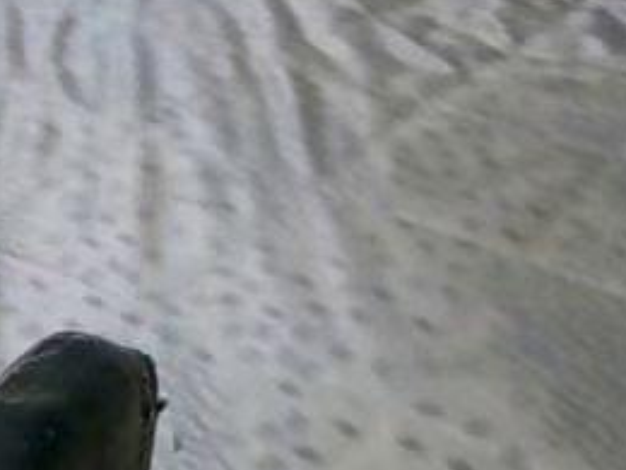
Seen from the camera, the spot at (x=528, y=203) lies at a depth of 16.4 inches.
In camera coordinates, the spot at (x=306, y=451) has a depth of 11.8 inches.
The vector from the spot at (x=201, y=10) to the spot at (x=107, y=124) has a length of 5.9 inches.
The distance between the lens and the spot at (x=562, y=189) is 16.8 inches.
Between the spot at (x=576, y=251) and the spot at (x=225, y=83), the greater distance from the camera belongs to the spot at (x=225, y=83).
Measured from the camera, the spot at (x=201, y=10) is 23.7 inches away.
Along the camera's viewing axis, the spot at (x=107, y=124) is 18.9 inches out.
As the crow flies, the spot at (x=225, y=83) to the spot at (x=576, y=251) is 8.5 inches.
